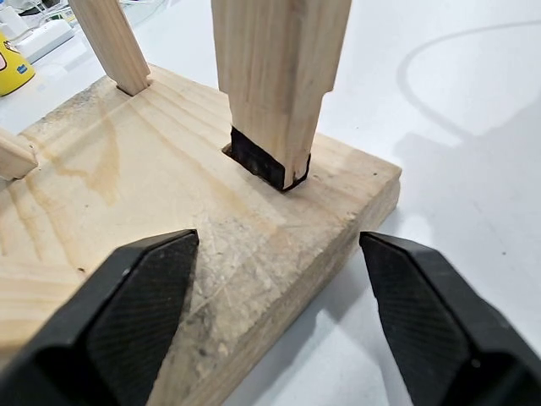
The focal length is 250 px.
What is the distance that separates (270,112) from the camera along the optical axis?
86mm

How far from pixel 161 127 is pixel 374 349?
6.34 inches

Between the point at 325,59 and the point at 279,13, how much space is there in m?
0.02

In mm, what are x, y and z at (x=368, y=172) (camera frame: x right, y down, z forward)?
(38, -20, 105)

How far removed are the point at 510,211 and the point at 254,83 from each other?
123mm

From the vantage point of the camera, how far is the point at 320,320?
0.10 m

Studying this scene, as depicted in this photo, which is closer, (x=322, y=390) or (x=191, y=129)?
(x=322, y=390)

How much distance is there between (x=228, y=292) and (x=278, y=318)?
2.0cm

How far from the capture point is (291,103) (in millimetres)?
78

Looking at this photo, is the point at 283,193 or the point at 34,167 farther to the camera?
the point at 34,167

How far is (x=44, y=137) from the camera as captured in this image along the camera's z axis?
0.18 meters

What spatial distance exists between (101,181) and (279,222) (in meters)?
0.11

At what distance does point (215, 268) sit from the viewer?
0.09m

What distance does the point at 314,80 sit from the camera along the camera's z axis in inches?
2.99

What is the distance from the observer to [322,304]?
109 mm

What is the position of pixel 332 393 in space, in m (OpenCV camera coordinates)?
(0.020, 0.061, 0.091)

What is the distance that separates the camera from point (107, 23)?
15.8cm

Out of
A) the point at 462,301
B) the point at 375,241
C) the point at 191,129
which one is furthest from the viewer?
the point at 191,129

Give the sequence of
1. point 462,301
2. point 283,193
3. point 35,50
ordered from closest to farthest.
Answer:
point 462,301, point 283,193, point 35,50

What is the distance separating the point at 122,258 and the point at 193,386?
42 mm

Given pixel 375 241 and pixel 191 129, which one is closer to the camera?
pixel 375 241

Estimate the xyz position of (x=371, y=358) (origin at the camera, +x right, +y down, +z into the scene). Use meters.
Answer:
(0.035, 0.050, 0.094)

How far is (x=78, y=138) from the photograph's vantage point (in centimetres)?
17.2
